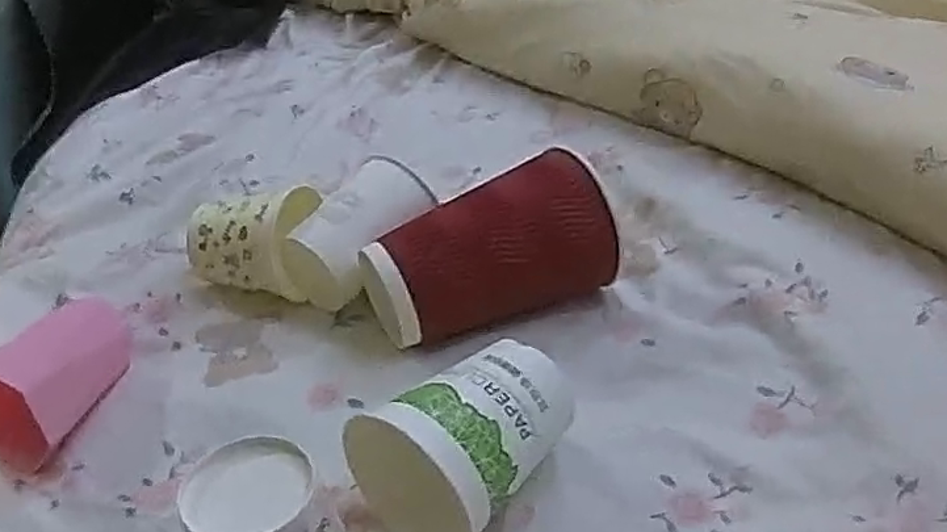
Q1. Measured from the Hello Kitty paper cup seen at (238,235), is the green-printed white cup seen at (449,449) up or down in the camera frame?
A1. down

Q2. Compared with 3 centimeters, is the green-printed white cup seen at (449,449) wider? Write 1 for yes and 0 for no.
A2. 1

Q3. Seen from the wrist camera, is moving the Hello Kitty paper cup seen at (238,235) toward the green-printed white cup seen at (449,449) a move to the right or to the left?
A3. right

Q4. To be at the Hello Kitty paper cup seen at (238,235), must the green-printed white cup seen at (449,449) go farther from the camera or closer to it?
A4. farther

